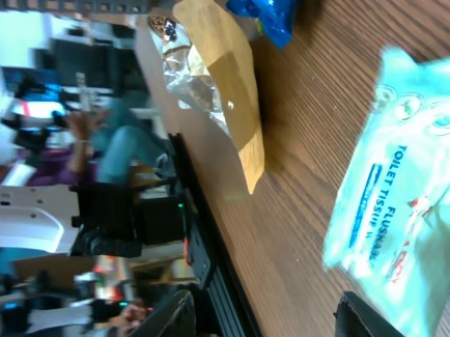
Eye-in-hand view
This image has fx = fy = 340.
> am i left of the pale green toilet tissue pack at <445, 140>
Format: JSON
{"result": true}
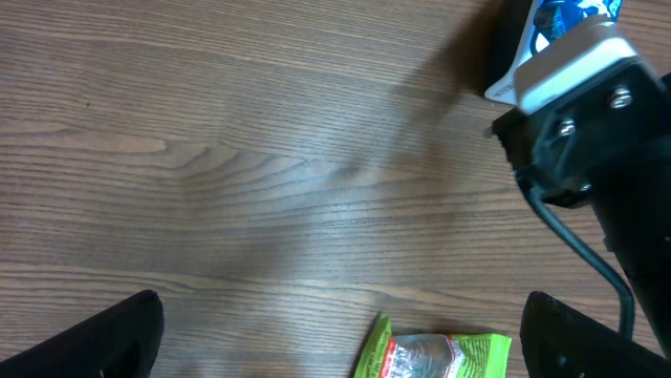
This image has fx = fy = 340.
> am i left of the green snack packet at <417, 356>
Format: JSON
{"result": true}
